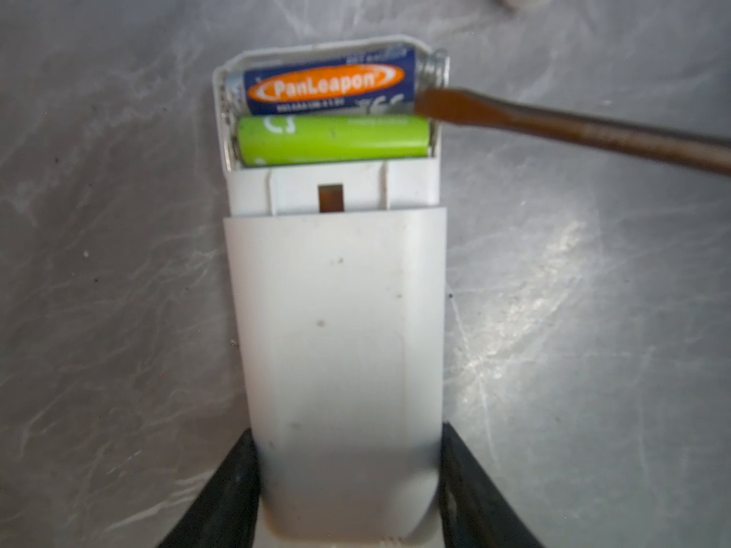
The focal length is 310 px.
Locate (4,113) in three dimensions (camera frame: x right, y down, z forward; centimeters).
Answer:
(-10.5, -4.4, 8.2)

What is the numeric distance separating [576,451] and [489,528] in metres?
0.053

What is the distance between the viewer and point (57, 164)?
85mm

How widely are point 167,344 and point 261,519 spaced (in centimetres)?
6.3

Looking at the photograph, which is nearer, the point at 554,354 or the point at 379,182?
the point at 379,182

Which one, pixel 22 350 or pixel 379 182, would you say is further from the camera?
pixel 22 350

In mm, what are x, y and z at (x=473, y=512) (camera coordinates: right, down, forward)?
(24, 50, 71)

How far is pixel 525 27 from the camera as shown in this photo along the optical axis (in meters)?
0.074

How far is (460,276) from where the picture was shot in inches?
3.48

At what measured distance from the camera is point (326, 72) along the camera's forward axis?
0.218ft

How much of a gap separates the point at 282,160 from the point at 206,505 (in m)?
0.072

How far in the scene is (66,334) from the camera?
0.320ft

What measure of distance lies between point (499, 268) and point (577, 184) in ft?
0.089

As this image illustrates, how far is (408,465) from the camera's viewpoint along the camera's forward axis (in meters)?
0.082

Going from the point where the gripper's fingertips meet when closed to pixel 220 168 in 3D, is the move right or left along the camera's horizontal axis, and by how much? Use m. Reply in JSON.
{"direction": "left", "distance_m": 0.035}

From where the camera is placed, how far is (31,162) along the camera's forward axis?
85mm

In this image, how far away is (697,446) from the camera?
0.098 m

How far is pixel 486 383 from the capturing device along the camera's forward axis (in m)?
0.095

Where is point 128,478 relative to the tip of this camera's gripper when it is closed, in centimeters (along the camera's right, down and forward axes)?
(-8.2, 2.2, 1.5)

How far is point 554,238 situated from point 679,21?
51mm

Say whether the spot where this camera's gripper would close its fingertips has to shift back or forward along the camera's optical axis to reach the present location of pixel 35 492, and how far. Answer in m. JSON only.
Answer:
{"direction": "forward", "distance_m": 0.019}

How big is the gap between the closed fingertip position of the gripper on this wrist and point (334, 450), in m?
0.015

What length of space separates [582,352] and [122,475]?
161mm

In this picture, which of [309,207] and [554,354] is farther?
[554,354]

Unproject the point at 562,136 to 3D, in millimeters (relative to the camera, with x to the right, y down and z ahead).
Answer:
(49, -32, 79)
